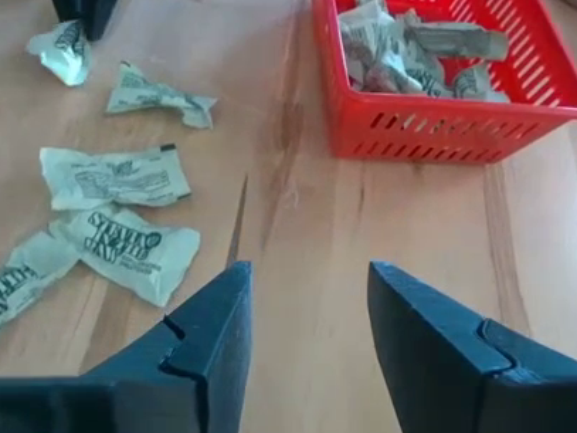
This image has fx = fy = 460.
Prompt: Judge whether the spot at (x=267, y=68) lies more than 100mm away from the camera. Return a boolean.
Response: true

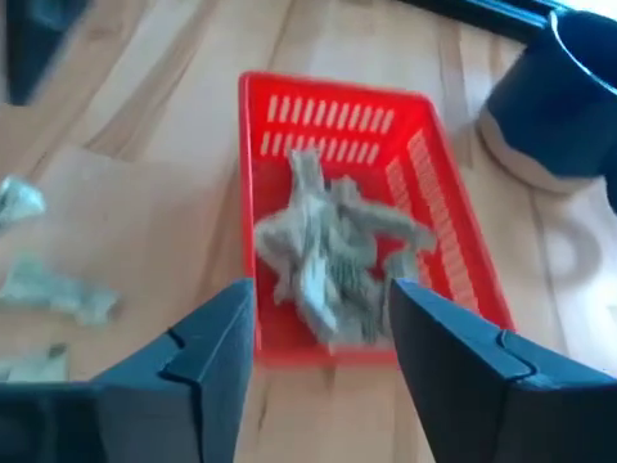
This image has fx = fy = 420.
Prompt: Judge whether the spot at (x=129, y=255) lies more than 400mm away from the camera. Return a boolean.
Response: false

